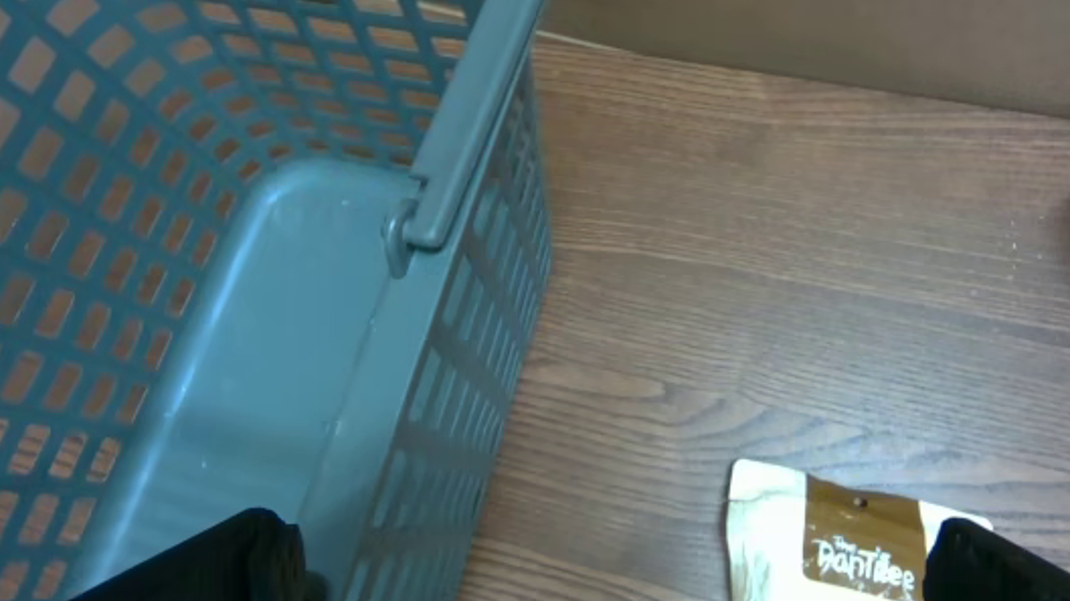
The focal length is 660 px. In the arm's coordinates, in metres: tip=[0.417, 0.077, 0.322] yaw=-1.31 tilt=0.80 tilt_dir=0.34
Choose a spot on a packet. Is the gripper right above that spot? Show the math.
Packet: at (828, 541)
Spot straight below the gripper: (639, 550)
Offset right in the picture ≈ 0.107 m
Offset up in the picture ≈ 0.006 m
Picture right, in the arm's axes = (cos(yaw), sin(yaw)) = (cos(-1.31), sin(-1.31)) = (0.258, -0.966)
Picture up, in the arm's axes = (-sin(yaw), cos(yaw)) = (0.966, 0.258)
Move = offset right × picture right + offset up × picture up = 0.107 × (0.258, -0.966) + 0.006 × (0.966, 0.258) = (0.033, -0.102) m
New position = tip + move = (0.417, 0.077) + (0.033, -0.102) = (0.450, -0.025) m
Distance to move = √(0.033² + (-0.102)²) = 0.107 m
Lined up (within 0.02 m)? 0.107 ≥ 0.02, so no
